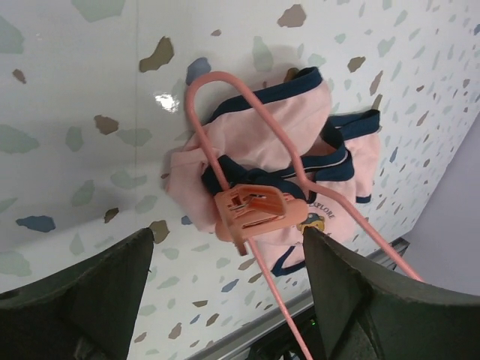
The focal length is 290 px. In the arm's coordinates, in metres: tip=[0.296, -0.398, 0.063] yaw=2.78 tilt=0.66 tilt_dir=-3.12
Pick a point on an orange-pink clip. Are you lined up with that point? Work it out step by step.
Orange-pink clip: at (252, 210)
Spot straight below the gripper: (197, 198)
Offset right in the picture ≈ 0.020 m
Offset up in the picture ≈ -0.001 m
Picture right, in the arm's axes = (cos(yaw), sin(yaw)) = (cos(2.78), sin(2.78)) = (-0.935, 0.354)
Picture up, in the arm's axes = (-sin(yaw), cos(yaw)) = (-0.354, -0.935)
Move = offset right × picture right + offset up × picture up = 0.020 × (-0.935, 0.354) + (-0.001) × (-0.354, -0.935) = (-0.018, 0.008) m
New position = tip + move = (0.296, -0.398) + (-0.018, 0.008) = (0.278, -0.390) m
Distance to move = √((-0.018)² + 0.008²) = 0.01970 m
Lined up (within 0.02 m)? 0.01970 < 0.02, so yes
